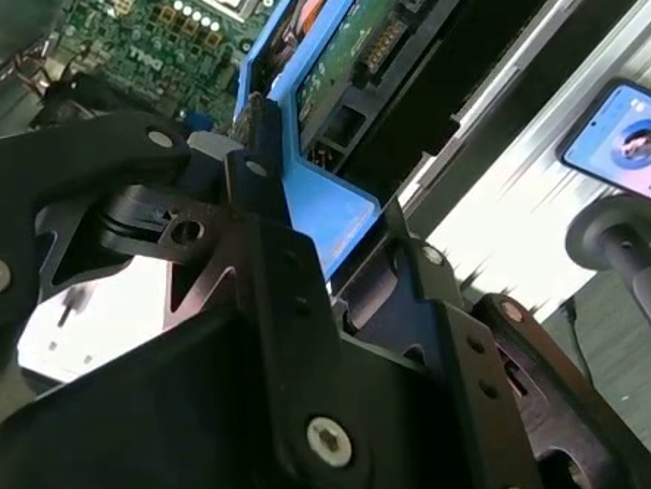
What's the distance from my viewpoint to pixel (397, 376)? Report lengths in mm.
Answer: About 93 millimetres
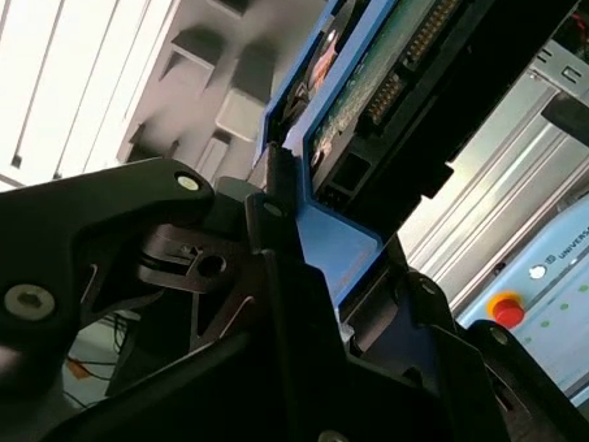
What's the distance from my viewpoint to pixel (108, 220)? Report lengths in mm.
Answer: About 92 millimetres
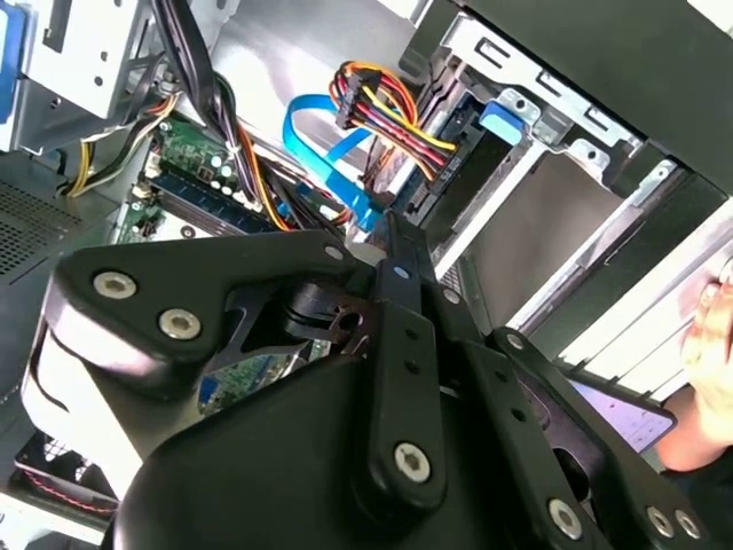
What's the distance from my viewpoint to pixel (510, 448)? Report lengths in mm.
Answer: About 77 millimetres
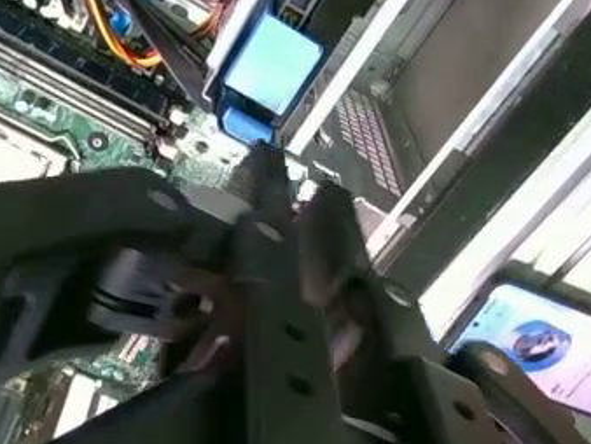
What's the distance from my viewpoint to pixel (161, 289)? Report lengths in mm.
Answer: About 110 millimetres
